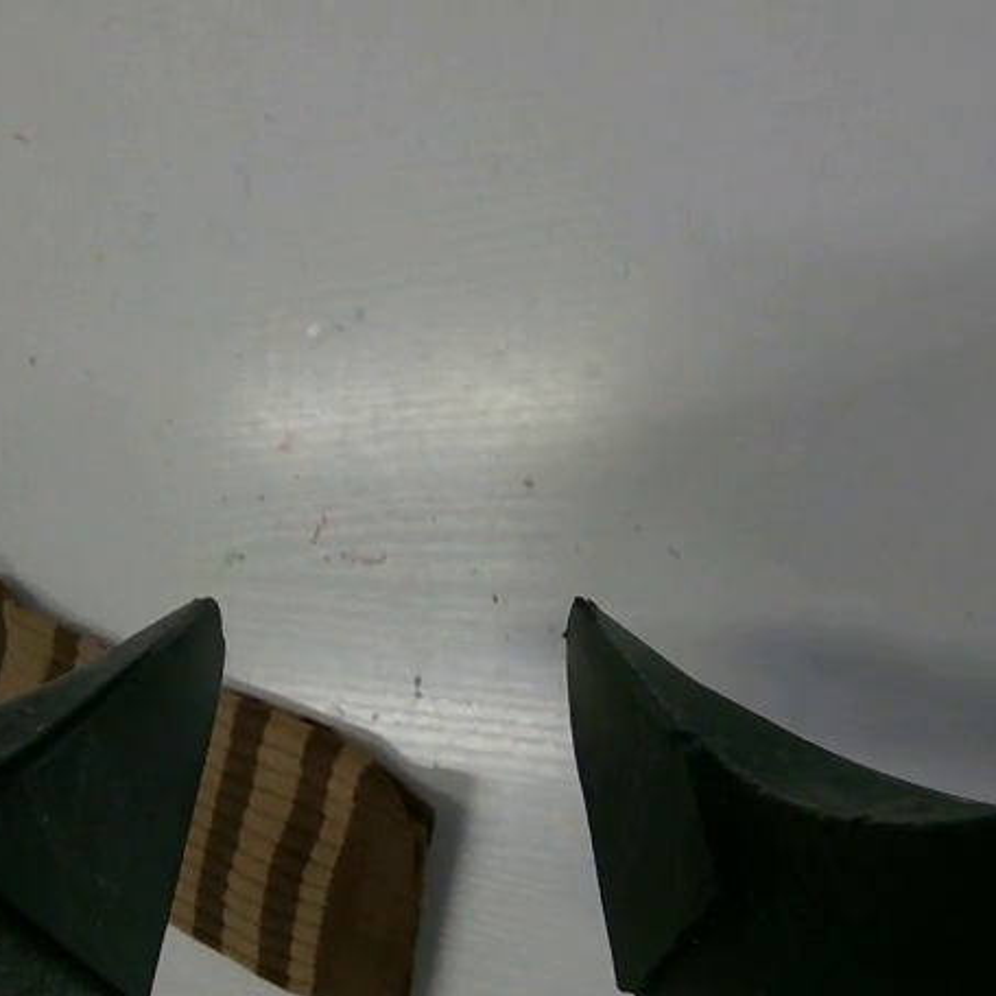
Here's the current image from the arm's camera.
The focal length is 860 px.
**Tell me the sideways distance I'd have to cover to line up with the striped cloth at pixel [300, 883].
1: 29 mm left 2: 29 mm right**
1

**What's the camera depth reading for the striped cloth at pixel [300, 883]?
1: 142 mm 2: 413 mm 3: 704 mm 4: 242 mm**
4

